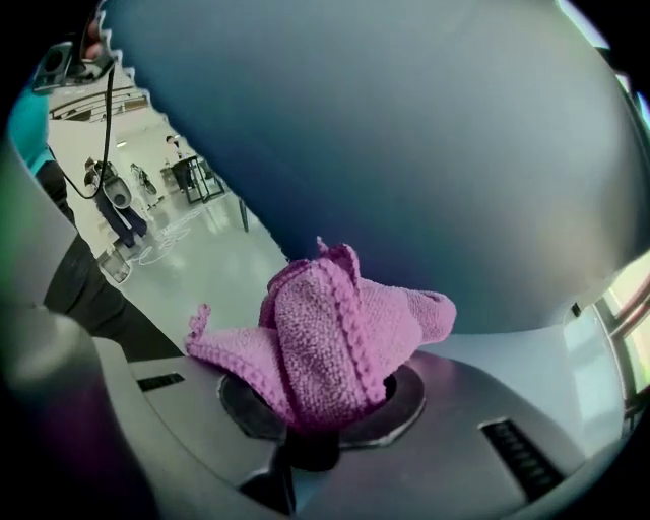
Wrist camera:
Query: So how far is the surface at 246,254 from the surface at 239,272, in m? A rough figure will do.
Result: I'd say 0.16 m.
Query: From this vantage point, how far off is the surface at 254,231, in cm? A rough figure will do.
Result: Close to 112 cm.
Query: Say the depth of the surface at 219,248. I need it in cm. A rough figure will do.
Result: Roughly 98 cm from the viewpoint.
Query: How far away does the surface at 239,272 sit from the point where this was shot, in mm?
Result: Close to 782 mm.
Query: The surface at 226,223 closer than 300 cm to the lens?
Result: Yep.
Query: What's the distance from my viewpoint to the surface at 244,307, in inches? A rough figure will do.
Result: It's roughly 24 in from the lens.
